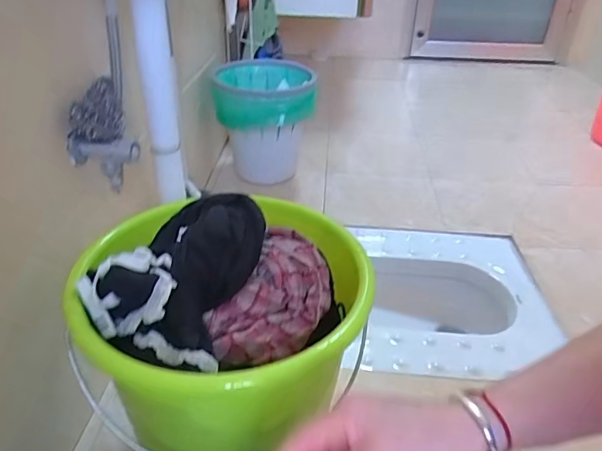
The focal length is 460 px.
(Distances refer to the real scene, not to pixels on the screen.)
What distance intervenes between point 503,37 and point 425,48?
25.02 inches

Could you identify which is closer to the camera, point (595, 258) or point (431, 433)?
point (431, 433)

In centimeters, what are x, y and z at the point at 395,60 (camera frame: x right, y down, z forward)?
(44.5, -77.3, 216.4)

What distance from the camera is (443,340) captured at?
0.826 metres

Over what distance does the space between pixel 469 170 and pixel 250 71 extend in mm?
909

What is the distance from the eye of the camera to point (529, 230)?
109.6cm

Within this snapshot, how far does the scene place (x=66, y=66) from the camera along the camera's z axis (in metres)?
0.607

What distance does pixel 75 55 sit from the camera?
23.48 inches

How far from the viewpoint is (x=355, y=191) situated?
1.274 metres

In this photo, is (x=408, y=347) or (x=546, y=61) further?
(x=546, y=61)

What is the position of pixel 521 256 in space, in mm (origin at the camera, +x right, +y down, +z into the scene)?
(494, 70, 1035)

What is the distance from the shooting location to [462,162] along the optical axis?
1682mm

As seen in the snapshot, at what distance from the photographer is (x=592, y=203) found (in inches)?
47.08

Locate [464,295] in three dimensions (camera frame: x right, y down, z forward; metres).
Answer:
(0.357, 0.152, 1.006)

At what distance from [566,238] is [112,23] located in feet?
3.405

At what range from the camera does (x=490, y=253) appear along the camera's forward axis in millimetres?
1041

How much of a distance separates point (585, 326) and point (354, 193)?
2.051ft

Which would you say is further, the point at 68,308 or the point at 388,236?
the point at 388,236

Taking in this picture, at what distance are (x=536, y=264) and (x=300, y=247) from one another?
70.9cm

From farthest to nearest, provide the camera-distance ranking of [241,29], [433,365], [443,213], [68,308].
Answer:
[241,29] > [443,213] > [433,365] > [68,308]

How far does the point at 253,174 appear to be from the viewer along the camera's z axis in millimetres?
1315

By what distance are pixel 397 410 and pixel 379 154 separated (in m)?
1.373

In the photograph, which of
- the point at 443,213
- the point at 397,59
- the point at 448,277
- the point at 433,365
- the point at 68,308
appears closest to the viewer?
the point at 68,308
